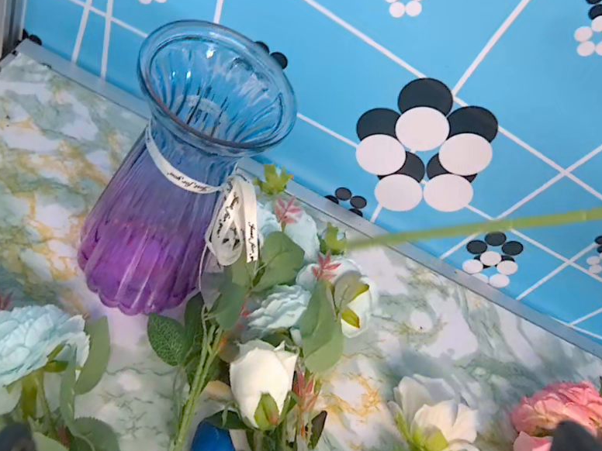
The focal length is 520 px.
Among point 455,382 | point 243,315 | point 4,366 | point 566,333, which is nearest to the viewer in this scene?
point 4,366

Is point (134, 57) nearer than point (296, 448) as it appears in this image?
No

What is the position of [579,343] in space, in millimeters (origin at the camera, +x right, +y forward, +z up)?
(372, 739, -143)

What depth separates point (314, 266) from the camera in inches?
19.38

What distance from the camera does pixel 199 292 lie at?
17.57 inches

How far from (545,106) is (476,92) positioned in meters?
0.069

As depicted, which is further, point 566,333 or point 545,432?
point 566,333

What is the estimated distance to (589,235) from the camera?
636mm

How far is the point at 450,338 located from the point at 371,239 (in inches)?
5.28

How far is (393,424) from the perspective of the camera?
51.5 cm

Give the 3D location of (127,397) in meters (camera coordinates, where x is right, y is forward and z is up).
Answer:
(-0.134, 0.415, -0.122)

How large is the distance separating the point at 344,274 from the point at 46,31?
405 millimetres

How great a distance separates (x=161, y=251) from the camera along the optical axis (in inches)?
14.84

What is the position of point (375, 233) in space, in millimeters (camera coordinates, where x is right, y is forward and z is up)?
(92, 658, -5)

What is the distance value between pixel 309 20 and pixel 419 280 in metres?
0.316

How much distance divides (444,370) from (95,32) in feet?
1.656

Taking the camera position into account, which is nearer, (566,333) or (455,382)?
(455,382)

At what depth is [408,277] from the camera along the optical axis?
63.1cm

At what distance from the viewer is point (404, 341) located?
1.887 ft

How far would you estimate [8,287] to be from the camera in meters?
0.406

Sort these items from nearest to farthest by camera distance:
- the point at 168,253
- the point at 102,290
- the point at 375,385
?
the point at 168,253
the point at 102,290
the point at 375,385

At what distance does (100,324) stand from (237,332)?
0.368ft

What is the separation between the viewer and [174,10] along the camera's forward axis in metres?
0.501
